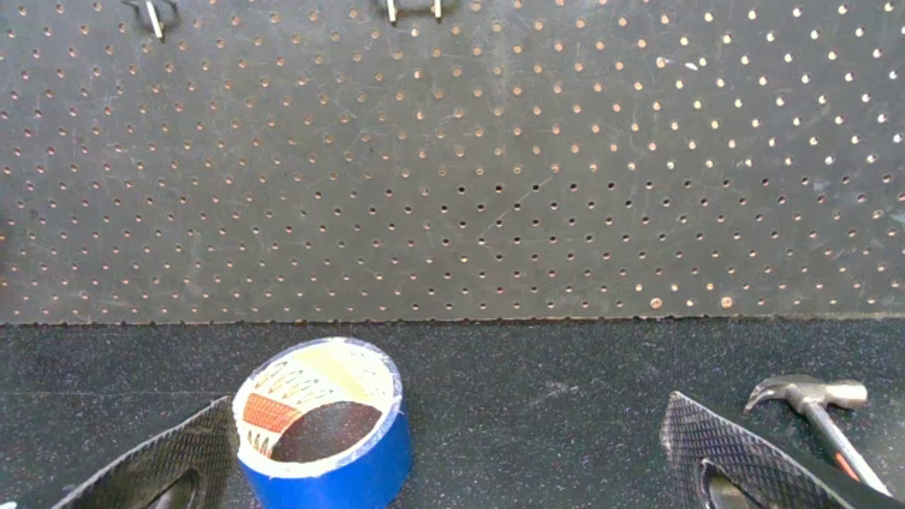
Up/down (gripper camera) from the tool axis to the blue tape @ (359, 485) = down
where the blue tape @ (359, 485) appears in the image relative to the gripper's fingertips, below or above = below
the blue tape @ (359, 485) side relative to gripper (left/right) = left
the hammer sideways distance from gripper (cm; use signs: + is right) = 20
